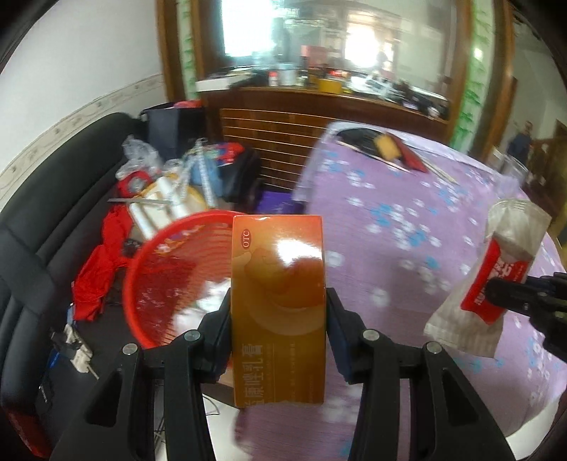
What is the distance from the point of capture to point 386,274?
0.885 feet

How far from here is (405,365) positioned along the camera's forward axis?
62mm

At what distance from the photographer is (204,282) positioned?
1.043 feet

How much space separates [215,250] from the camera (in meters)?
0.322

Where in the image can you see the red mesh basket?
(166, 279)

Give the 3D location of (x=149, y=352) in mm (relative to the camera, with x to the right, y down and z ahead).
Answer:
(-54, 47, 67)

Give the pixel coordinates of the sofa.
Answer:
[53, 220]

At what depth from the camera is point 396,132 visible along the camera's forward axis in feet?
1.996

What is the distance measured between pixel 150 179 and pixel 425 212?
3.062 ft

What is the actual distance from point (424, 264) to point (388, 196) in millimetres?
163

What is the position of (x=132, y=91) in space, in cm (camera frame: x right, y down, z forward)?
(-92.3, -89.5, 87.4)

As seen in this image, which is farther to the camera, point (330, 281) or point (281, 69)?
point (281, 69)

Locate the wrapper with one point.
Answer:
(480, 293)

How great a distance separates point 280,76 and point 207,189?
0.598 metres

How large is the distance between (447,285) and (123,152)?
4.042ft

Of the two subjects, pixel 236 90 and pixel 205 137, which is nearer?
pixel 236 90

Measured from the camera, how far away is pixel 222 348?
3.04 inches

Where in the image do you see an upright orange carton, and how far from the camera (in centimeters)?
[278,304], 9.8 centimeters

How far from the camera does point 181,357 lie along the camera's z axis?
62mm

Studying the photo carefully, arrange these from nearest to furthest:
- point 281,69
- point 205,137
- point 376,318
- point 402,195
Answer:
point 376,318, point 402,195, point 281,69, point 205,137

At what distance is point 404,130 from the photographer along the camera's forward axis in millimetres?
736
